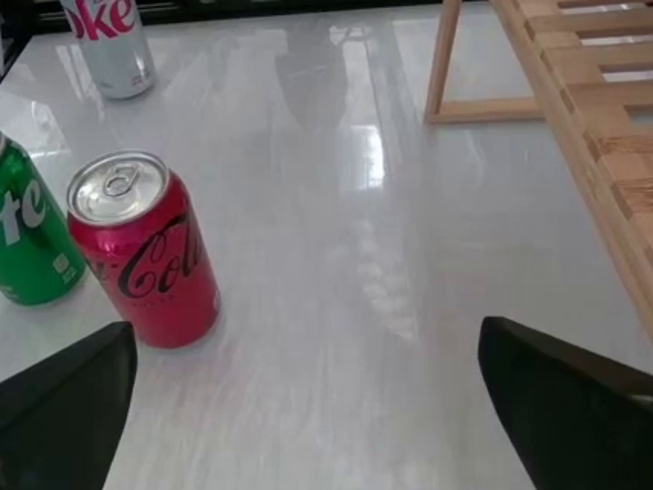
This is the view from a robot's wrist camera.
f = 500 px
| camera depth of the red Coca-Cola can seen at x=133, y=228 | 0.242m |
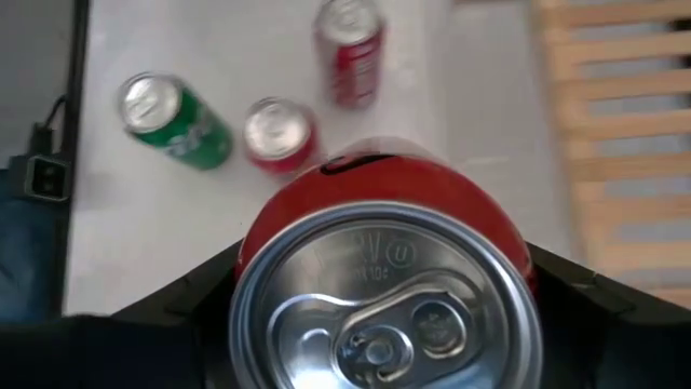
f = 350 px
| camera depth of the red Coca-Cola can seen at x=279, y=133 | 0.277m |
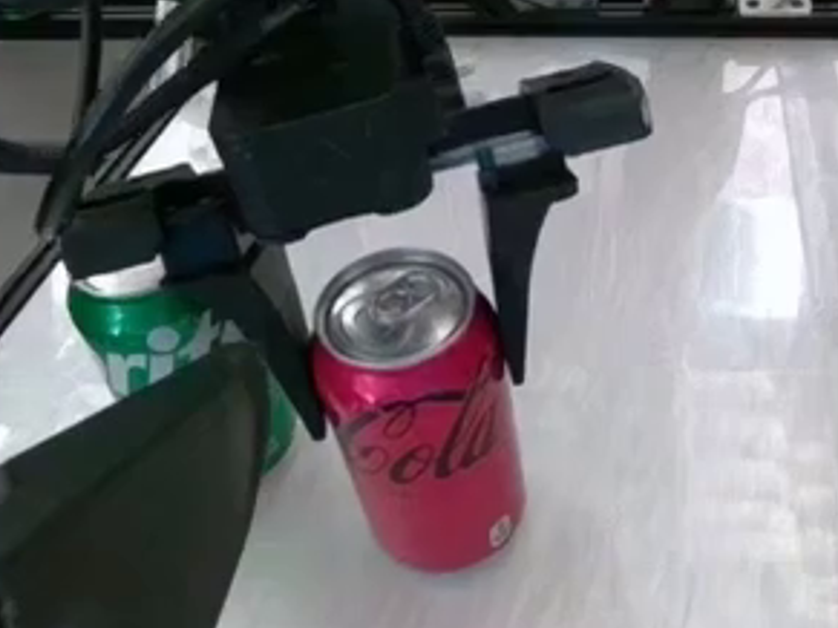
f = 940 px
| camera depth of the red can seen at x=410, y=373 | 0.287m |
